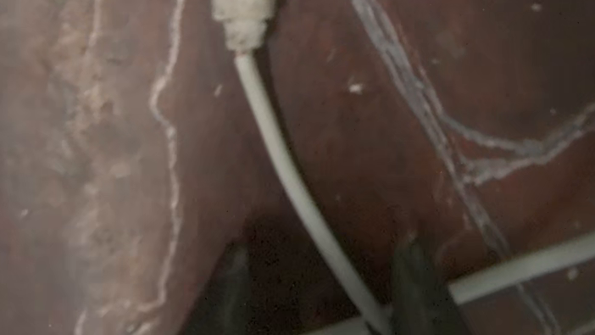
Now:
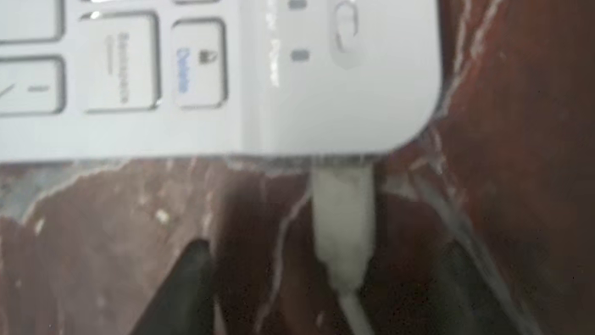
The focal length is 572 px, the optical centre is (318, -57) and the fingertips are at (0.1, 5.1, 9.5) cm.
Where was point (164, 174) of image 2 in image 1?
out of view
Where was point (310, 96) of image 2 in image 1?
out of view
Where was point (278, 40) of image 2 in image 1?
out of view
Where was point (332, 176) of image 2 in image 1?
out of view
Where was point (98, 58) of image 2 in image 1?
out of view
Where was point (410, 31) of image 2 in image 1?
out of view
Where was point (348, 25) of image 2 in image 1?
out of view
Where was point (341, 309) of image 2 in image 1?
[237, 70]
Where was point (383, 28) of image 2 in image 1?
out of view
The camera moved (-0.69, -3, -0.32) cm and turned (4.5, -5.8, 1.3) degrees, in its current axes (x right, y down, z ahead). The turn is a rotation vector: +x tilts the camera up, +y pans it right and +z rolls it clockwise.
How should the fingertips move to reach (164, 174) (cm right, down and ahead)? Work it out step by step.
Same point in image 1: out of view, so can't triangulate
Estimated depth ≈ 10.3 cm
Right of the camera ≈ -2.8 cm
Down from the camera ≈ 3.9 cm
From the fingertips = (right, down, depth) - fingertips = (-2.8, 3.9, 10.3) - (0.1, 5.1, 9.5) = (-2.9, -1.2, 0.8) cm
Would closing now pinch that exact spot? maybe
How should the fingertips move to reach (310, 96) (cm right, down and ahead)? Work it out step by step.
Same point in image 1: out of view, so can't triangulate
Estimated depth ≈ 9.5 cm
Right of the camera ≈ -0.1 cm
Down from the camera ≈ 2.4 cm
From the fingertips = (right, down, depth) - fingertips = (-0.1, 2.4, 9.5) - (0.1, 5.1, 9.5) = (-0.2, -2.7, 0.0) cm
Would closing now pinch that exact spot? no
